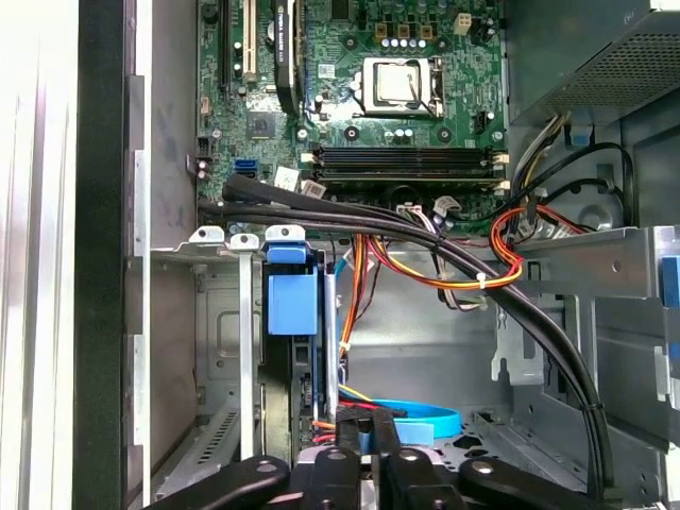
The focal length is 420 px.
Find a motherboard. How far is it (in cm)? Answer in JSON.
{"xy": [367, 101], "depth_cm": 33.1}
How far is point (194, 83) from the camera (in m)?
0.323
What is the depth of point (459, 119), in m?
0.339
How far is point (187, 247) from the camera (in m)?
0.192
